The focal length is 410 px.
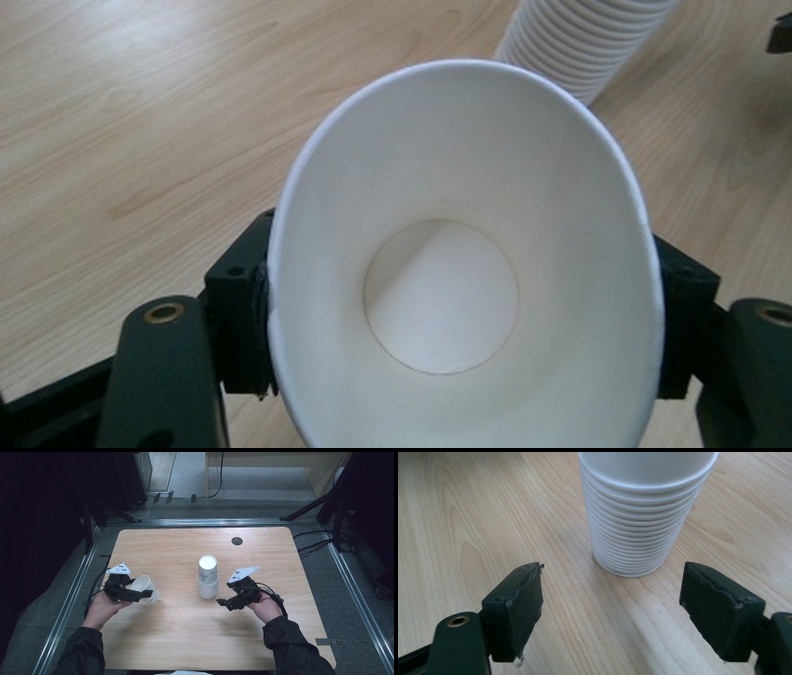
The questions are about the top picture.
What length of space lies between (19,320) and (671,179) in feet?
1.146

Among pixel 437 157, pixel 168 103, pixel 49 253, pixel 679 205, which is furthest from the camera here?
pixel 679 205

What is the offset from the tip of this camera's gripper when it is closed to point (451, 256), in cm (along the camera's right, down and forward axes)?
(0.9, 0.9, 2.8)

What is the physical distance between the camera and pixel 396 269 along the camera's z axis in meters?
0.141

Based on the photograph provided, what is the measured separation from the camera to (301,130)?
0.737ft

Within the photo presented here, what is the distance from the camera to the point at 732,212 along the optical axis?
25.9 centimetres

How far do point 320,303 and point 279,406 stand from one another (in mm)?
98

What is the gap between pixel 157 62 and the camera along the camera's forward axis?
0.227m

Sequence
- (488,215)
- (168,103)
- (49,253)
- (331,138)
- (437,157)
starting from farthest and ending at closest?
1. (168,103)
2. (49,253)
3. (488,215)
4. (437,157)
5. (331,138)

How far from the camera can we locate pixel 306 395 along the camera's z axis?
2.77 inches

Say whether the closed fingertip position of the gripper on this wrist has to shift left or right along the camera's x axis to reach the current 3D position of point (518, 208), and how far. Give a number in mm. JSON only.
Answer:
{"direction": "right", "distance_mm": 22}

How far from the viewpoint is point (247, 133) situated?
0.217 meters

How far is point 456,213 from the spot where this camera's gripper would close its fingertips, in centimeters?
2.6

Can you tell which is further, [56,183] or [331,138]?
[56,183]

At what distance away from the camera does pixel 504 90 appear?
8.2cm

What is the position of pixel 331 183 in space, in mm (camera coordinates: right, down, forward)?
(-14, -9, 85)

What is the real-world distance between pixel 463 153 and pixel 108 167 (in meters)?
0.182

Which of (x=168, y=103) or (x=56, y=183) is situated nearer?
(x=56, y=183)

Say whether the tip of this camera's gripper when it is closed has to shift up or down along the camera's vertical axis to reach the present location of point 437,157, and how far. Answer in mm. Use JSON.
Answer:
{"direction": "up", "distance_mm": 19}

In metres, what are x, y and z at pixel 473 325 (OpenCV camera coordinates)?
(0.025, 0.033, 0.131)

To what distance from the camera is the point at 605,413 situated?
72 mm

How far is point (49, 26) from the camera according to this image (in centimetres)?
22.4

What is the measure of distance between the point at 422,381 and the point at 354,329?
0.085 feet

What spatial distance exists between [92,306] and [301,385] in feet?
0.478

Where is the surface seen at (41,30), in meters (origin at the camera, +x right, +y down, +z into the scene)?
(-0.195, -0.107, 0.222)

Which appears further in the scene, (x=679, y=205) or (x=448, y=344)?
(x=679, y=205)

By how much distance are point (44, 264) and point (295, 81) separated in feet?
0.499
